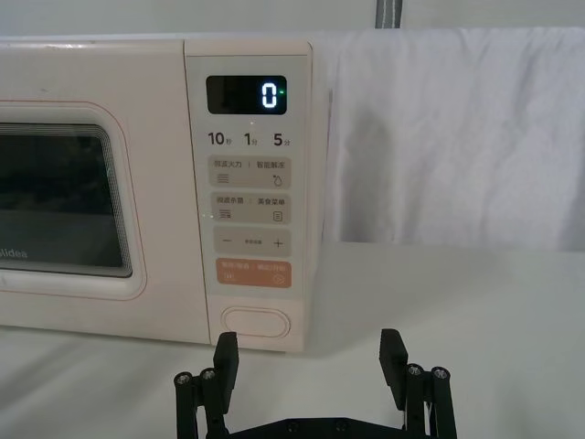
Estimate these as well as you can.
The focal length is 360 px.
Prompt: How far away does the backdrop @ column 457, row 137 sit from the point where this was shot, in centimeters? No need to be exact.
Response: 55 cm, roughly.

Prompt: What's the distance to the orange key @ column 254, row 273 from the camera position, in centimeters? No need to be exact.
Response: That's 28 cm.

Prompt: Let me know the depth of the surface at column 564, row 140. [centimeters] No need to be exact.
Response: 54 cm.

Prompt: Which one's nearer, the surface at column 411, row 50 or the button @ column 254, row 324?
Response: The button @ column 254, row 324.

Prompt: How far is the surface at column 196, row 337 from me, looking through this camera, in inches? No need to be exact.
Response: Depth: 12 in.

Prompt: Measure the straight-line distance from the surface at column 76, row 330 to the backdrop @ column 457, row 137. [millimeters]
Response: Approximately 557 mm.

